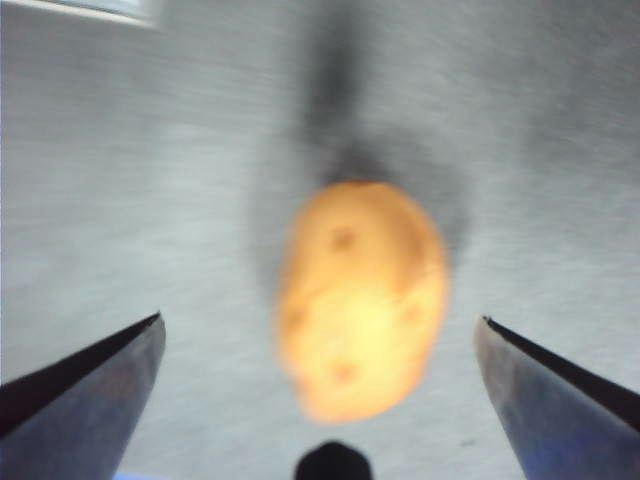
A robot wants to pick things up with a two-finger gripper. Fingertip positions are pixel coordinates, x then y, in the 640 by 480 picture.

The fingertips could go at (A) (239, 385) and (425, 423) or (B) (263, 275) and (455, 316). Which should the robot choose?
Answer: B

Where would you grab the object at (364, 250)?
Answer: [[259, 269], [459, 315]]

